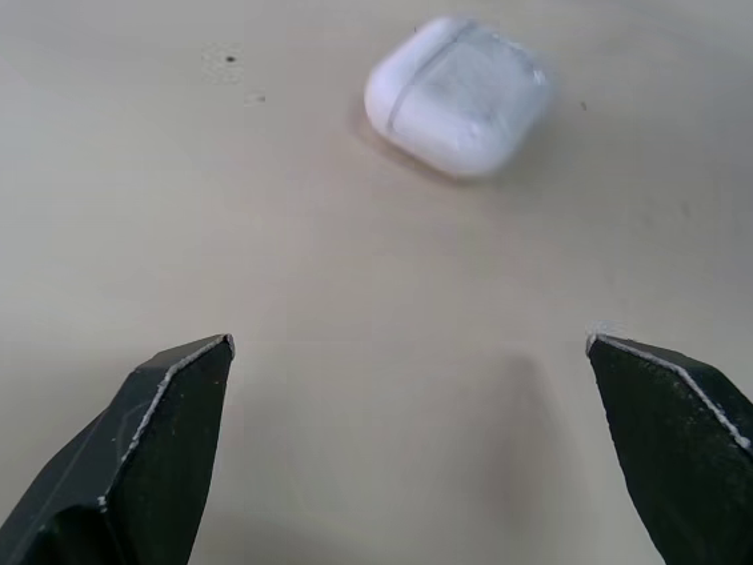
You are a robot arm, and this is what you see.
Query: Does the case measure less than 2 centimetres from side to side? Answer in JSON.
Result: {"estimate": false}
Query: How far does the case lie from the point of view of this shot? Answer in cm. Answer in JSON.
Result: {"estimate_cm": 14.0}
